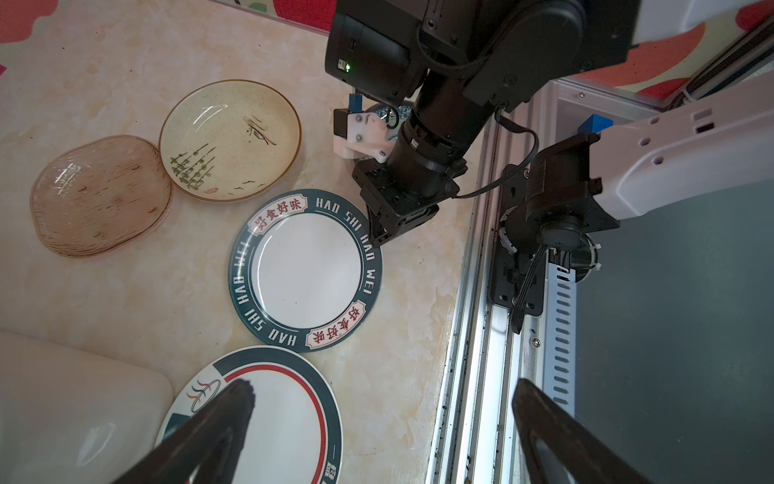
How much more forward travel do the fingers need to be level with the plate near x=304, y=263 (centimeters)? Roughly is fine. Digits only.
23
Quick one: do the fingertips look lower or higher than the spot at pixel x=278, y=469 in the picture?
higher
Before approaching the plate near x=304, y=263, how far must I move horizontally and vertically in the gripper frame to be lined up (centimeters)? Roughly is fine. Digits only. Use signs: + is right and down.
-9, 9
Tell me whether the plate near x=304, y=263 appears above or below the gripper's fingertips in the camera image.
above
